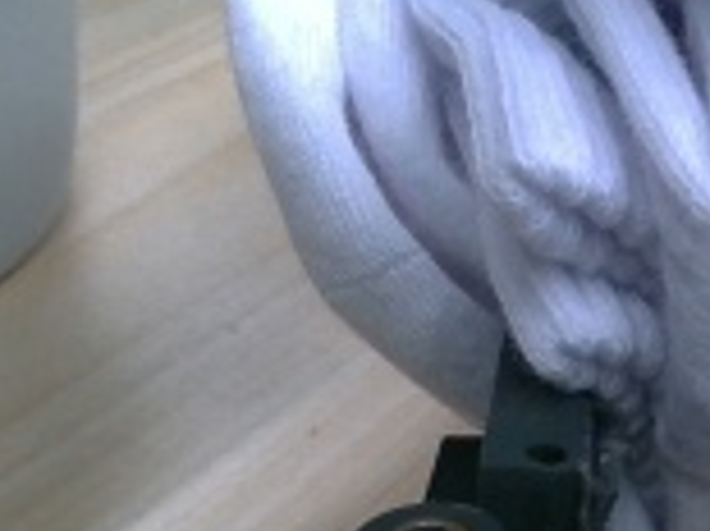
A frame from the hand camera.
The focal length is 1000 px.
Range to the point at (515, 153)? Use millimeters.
Around 81mm.

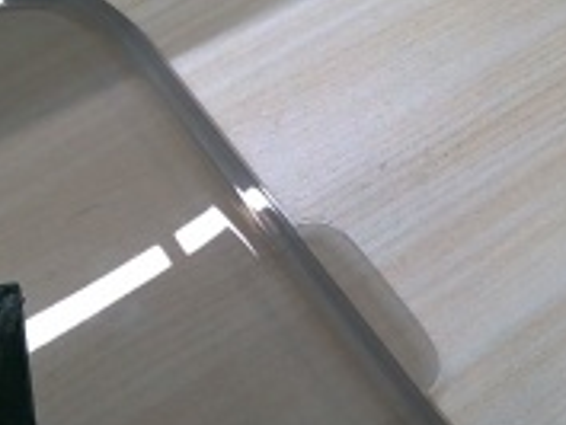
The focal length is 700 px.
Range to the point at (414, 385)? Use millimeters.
Around 137mm.

